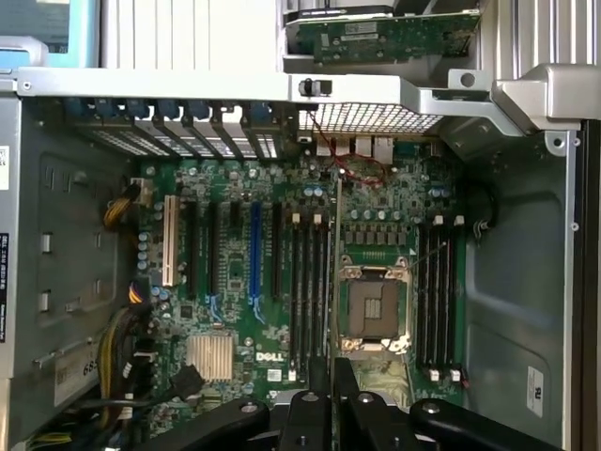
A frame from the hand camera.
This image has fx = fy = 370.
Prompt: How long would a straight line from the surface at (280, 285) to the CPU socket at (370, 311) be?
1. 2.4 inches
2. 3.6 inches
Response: 2

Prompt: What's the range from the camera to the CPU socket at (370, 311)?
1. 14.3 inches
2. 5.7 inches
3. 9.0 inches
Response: 1

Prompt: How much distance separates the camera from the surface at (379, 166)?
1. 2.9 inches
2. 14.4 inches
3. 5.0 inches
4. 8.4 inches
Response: 2

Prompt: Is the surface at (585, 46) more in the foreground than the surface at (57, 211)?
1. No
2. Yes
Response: 1

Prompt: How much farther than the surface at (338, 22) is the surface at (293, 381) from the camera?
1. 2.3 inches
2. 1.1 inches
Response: 1

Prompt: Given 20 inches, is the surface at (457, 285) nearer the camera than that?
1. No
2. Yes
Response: 2

